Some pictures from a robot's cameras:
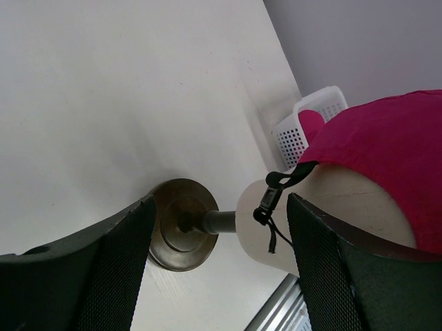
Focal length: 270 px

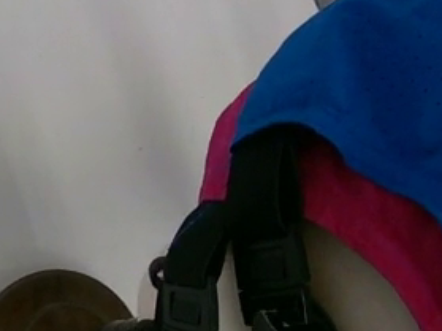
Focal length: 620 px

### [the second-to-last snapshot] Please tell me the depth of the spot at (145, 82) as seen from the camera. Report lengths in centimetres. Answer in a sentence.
The distance from the camera to the spot at (145, 82) comes out to 48 centimetres.

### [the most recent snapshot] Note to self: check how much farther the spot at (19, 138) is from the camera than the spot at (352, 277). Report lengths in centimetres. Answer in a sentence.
The camera's distance to the spot at (19, 138) is greater than its distance to the spot at (352, 277) by 36 centimetres.

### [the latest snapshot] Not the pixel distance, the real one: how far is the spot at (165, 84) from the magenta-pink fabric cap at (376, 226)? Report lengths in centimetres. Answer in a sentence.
The 3D distance between the spot at (165, 84) and the magenta-pink fabric cap at (376, 226) comes to 53 centimetres.

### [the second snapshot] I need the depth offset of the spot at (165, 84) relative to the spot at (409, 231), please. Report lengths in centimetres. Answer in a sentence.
The depth gap between the spot at (409, 231) and the farther spot at (165, 84) is 52 centimetres.

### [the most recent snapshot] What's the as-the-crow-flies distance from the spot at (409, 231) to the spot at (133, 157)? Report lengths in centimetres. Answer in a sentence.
The estimated distance from the spot at (133, 157) to the spot at (409, 231) is 47 centimetres.

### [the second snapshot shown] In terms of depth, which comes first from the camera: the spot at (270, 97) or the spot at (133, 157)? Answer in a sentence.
For the spot at (270, 97) versus the spot at (133, 157), closer to the camera is the spot at (270, 97).

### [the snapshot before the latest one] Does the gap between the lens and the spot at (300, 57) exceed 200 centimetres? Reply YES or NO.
NO

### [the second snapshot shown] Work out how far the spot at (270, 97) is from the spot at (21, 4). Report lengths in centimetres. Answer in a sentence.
A string stretched from the spot at (270, 97) to the spot at (21, 4) would measure 49 centimetres.

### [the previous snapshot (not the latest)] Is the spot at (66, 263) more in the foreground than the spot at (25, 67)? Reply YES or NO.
YES

